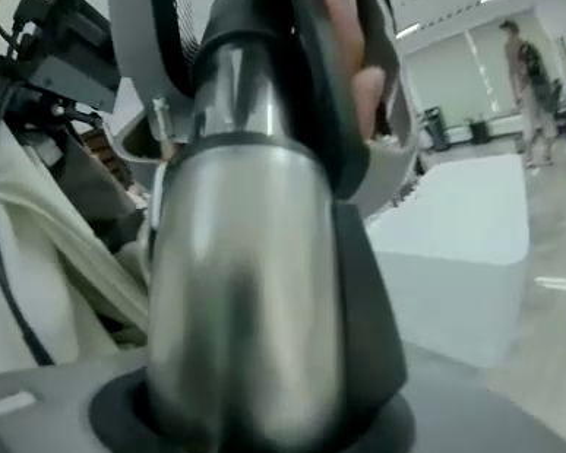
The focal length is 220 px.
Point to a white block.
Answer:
[459,219]

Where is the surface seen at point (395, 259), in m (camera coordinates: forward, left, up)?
(0.871, -0.466, -0.134)

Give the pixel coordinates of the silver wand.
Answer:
[246,291]

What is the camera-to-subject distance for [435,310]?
0.804 metres

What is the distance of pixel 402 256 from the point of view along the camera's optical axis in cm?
83.9

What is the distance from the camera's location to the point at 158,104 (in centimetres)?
9.5

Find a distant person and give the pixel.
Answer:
(531, 75)

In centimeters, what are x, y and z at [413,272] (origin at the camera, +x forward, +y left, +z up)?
(82.5, -52.3, -18.2)

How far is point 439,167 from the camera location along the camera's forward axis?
5.653 ft

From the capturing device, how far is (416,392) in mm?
757

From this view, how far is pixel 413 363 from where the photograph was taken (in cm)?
89.9

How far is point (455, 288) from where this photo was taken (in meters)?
0.698

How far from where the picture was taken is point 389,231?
41.50 inches
